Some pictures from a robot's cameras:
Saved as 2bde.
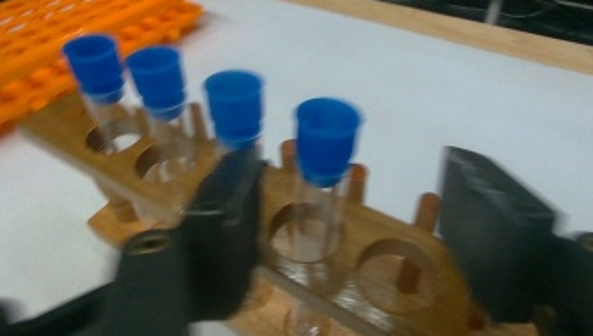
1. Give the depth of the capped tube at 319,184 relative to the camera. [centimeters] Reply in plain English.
Looks like 8.7cm.
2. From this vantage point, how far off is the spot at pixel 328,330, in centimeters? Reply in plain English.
About 16.5cm.
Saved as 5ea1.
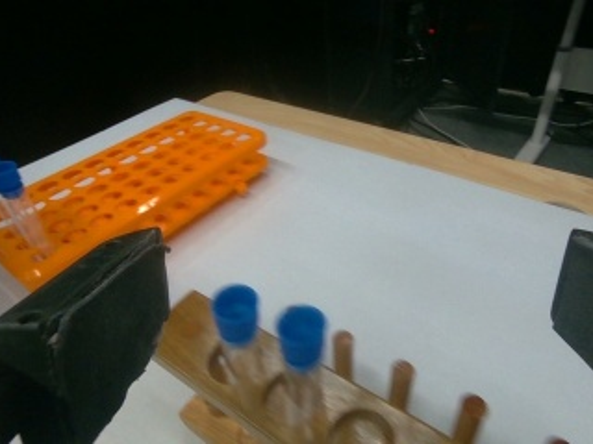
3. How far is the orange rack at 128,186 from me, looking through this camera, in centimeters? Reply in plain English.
It's 36.0cm away.
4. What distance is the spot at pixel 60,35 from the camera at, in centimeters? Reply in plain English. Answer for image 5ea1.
The camera is 106.8cm from the spot at pixel 60,35.
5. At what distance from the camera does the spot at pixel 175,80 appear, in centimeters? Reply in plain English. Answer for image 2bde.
About 11.7cm from the camera.
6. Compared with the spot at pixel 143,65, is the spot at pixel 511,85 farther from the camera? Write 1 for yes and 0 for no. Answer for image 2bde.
1
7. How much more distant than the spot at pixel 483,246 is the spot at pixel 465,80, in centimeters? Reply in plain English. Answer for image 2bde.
Around 23.6cm deeper.
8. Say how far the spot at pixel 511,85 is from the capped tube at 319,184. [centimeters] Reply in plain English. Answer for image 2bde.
Around 28.5cm.
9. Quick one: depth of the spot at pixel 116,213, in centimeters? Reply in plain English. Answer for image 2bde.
Somewhere near 20.9cm.
